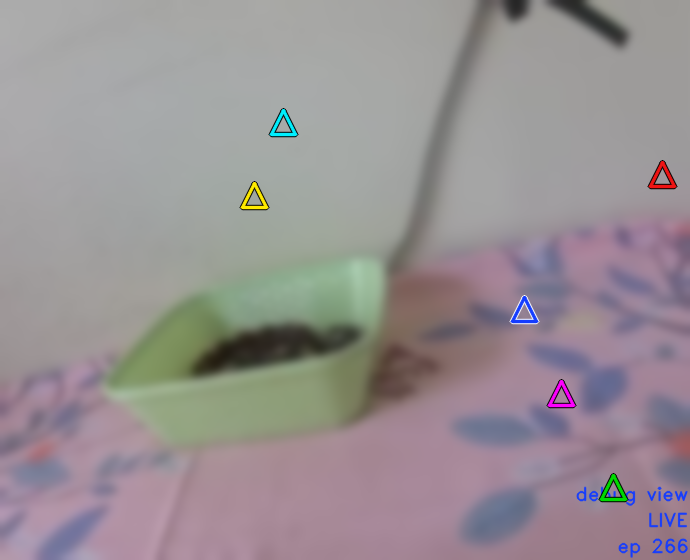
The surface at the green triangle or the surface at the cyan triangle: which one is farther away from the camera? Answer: It's the surface at the cyan triangle.
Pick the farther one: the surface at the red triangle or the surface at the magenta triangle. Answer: It's the surface at the red triangle.
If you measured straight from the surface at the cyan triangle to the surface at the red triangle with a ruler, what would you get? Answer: The distance is about 33.1cm.
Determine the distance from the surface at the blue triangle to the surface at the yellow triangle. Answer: It comes to 22.4cm.
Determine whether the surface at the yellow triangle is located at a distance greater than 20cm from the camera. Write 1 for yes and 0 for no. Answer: 1
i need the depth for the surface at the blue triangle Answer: Looks like 42.8cm.
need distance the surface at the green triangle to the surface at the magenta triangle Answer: Estimated: 8.3cm.
